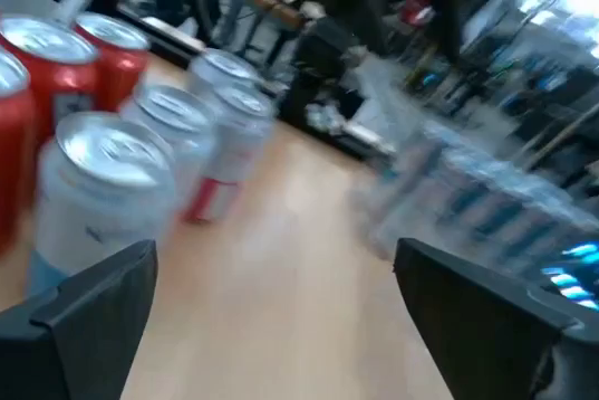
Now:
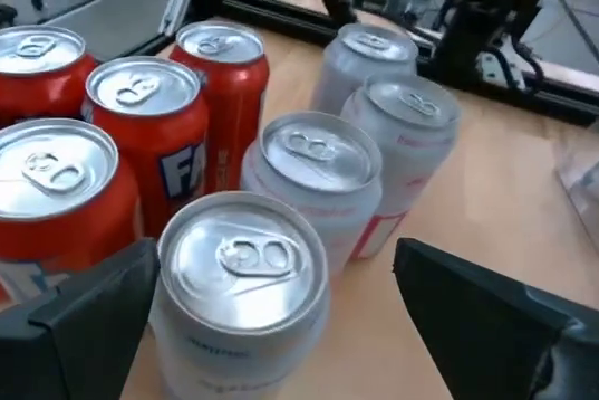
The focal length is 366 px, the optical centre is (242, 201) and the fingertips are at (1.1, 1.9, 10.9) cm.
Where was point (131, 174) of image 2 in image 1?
[30, 99]
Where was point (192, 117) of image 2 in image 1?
[84, 73]
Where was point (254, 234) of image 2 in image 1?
[126, 135]
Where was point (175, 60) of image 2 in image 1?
[74, 32]
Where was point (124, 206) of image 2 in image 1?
[22, 117]
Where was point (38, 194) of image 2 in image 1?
out of view
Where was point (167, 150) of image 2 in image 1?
[60, 90]
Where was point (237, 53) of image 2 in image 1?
[124, 41]
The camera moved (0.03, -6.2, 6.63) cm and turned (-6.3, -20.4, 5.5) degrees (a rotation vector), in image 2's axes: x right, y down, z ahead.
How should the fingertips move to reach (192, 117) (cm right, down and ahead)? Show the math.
In image 1: (84, 73)
Lens distortion: small
With the camera's turn undone = (84, 73) rotated by (6.3, 20.4, -5.5) degrees = (207, 49)
Shift in y = 49 - 117 = -68 px
Pixels from centre = 49 - 201 = -152 px
Depth = (focal length * move down - pixels from centre * move ahead) / shift = (366 * (-6.2) - (-152) * 6.63) / (-68) = (-2269.2 - (-1007.76)) / (-68) = -1261.44 / (-68) = 18.6 cm
Right of the camera = (x - centre x) * depth / focal length = (192 - 242) * 18.6 / 366 = -2.5 cm
Down from the camera = (y - centre y) * depth / focal length = (117 - 201) * 18.6 / 366 = -4.3 cm
From the fingertips = (right, down, depth) - fingertips = (-2.5, -4.3, 18.6) - (1.1, 1.9, 10.9) = (-3.6, -6.2, 7.7) cm
Between the fingers? no
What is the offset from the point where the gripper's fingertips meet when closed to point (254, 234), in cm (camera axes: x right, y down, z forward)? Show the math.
In image 1: (126, 135)
Lens distortion: small
With the camera's turn undone = (126, 135) rotated by (6.3, 20.4, -5.5) degrees = (251, 102)
Shift in y = 102 - 234 = -132 px
Pixels from centre = 102 - 201 = -99 px
Depth = (focal length * move down - pixels from centre * move ahead) / shift = (366 * (-6.2) - (-99) * 6.63) / (-132) = (-2269.2 - (-656.37)) / (-132) = -1612.83 / (-132) = 12.2 cm
Right of the camera = (x - centre x) * depth / focal length = (254 - 242) * 12.2 / 366 = 0.4 cm
Down from the camera = (y - centre y) * depth / focal length = (234 - 201) * 12.2 / 366 = 1.1 cm
From the fingertips = (right, down, depth) - fingertips = (0.4, 1.1, 12.2) - (1.1, 1.9, 10.9) = (-0.7, -0.8, 1.3) cm
Between the fingers? maybe
